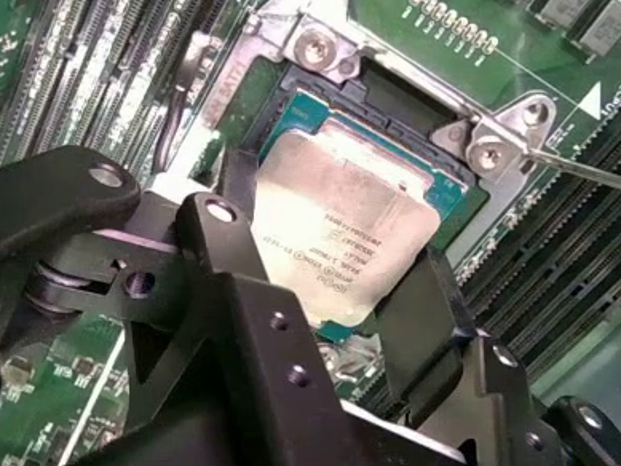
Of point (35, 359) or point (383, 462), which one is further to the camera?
point (35, 359)

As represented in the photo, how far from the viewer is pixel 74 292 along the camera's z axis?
10.0 cm

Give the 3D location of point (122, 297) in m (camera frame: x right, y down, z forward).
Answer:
(-0.032, 0.011, 0.105)

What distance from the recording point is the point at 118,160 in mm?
149

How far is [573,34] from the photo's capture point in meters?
0.14

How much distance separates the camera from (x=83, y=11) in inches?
5.21

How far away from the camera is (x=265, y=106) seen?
0.14 meters

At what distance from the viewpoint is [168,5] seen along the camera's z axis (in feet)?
0.44

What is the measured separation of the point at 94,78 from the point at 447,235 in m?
0.09

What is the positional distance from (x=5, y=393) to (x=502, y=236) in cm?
15.3

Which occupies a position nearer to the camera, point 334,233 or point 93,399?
point 334,233

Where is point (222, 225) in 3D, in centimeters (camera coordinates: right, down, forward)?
(-1.5, -0.1, 11.0)

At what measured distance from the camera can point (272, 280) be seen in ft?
0.51

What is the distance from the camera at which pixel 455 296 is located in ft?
0.47

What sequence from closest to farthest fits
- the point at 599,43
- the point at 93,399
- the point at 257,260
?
the point at 257,260 → the point at 599,43 → the point at 93,399

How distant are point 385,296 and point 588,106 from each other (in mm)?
65

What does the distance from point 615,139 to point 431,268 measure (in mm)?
50

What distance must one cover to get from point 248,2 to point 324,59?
0.02m

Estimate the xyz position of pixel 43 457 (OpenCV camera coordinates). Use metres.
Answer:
(-0.089, 0.075, 0.202)

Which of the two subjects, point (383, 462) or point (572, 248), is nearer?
point (383, 462)

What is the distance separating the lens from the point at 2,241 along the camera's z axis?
82 mm

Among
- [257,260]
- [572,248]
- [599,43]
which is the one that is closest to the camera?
[257,260]

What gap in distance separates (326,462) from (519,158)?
0.10m
